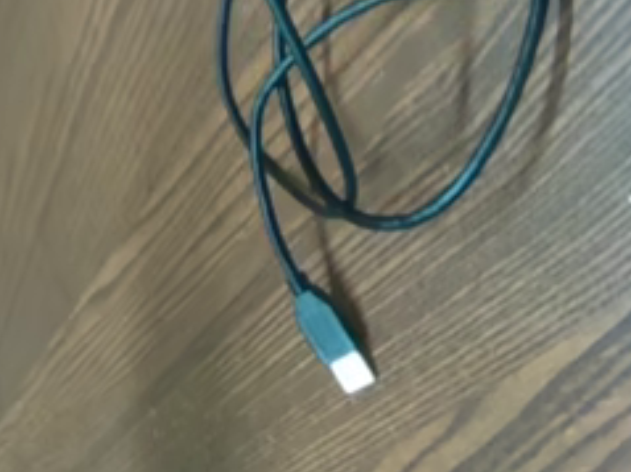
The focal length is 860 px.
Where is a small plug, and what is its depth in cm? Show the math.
Position in the image: (323, 328)
Endpoints: (300, 294), (363, 388)
Size in pixels = sqrt((363 - 300)**2 + (388 - 294)**2) = 113 px
Real size ~ 4.3 cm
Depth = focal length * real size / size in pixels = 860 * 4.3 / 113 = 32.7 cm
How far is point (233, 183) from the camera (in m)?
0.377
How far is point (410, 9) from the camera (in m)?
0.288
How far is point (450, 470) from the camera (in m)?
0.294
